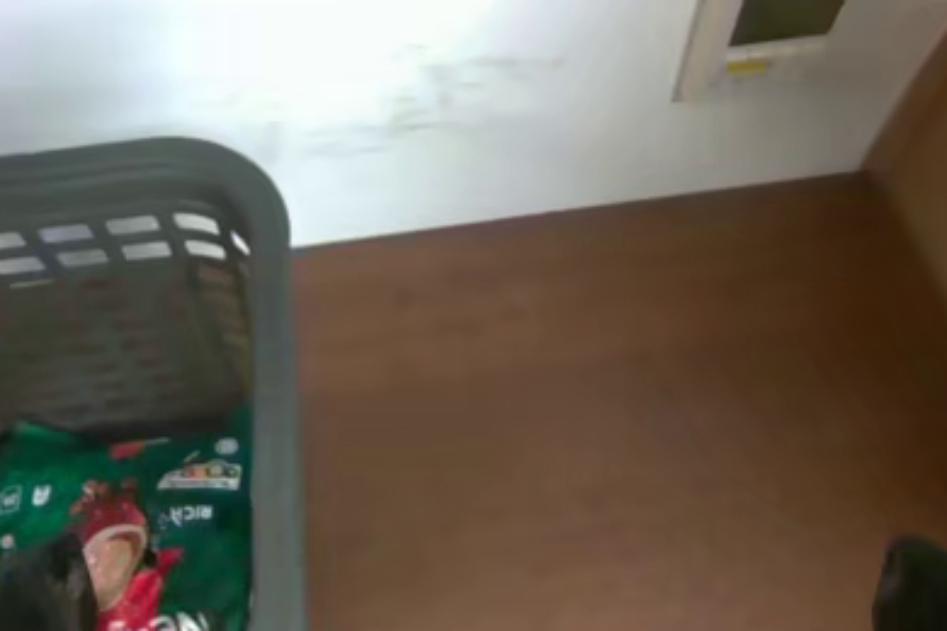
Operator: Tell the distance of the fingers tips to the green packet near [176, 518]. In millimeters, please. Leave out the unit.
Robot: 424
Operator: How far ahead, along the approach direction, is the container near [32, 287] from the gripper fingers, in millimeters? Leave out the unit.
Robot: 340
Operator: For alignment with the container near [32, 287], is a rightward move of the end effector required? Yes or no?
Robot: no
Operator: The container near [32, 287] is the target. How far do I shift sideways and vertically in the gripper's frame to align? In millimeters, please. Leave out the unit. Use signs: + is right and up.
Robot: (-266, -120)
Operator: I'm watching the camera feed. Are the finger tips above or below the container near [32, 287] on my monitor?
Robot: below
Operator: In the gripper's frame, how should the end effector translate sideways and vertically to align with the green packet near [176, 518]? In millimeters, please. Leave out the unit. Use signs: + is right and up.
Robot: (-185, -247)
